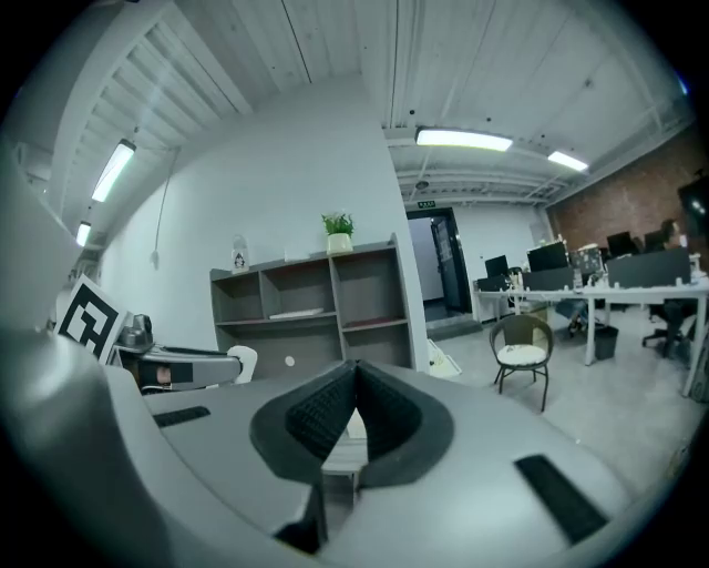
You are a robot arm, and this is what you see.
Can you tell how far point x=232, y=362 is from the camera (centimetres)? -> 14.2 centimetres
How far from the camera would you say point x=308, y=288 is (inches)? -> 28.4 inches
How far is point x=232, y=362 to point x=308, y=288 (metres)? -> 0.588 metres
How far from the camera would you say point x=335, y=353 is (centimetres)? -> 70.0 centimetres
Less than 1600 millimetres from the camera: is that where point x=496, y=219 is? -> nope
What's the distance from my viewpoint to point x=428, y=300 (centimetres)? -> 375.3 centimetres
